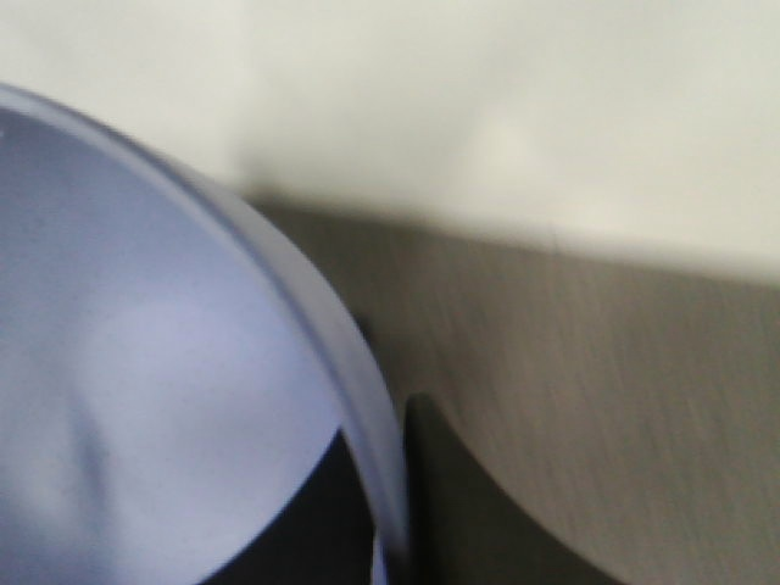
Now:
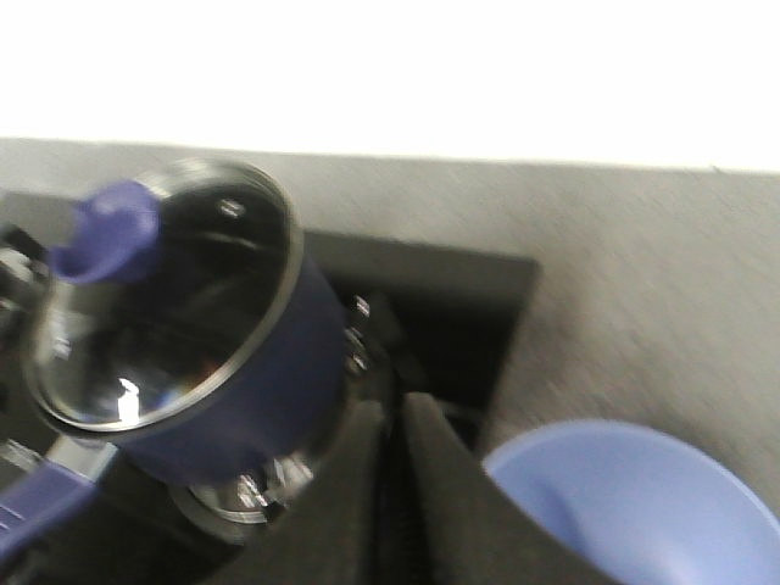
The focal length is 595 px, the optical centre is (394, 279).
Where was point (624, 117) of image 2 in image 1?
[473, 160]
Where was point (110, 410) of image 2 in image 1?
out of view
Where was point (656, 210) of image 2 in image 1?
[500, 263]
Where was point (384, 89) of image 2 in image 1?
[208, 96]
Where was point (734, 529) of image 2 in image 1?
out of view
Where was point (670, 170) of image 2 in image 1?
[516, 216]
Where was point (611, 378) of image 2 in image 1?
hidden
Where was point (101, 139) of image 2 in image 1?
out of view
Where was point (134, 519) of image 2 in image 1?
out of view
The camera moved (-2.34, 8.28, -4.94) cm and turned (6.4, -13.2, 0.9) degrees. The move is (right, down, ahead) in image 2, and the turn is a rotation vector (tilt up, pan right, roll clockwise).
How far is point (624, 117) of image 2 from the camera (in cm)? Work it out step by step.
In image 1: (473, 160)
Lens distortion: small
Corrected for the turn = (473, 160) rotated by (-6.4, 13.2, -0.9) degrees = (616, 221)
Shift in y = 221 − 117 = 104 px
Pixels from centre = 221 − 279 = -58 px
Depth = (focal length × move down − pixels from centre × move ahead) / shift = (595 × 8.28 − (-58) × (-4.94)) / 104 = (4926.6 − 286.52) / 104 = 4640.08 / 104 = 44.6 cm
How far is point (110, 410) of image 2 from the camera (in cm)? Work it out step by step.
In image 1: out of view, so can't triangulate
Depth ≈ 28.6 cm
